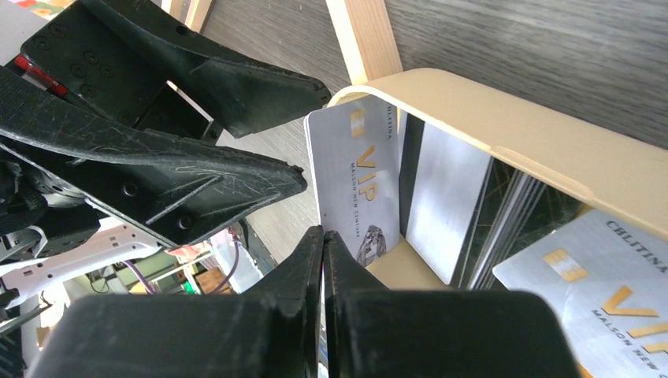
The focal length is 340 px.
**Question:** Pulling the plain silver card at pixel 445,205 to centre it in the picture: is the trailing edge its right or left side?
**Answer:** right

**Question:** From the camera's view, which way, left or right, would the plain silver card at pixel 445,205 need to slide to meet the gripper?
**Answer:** left

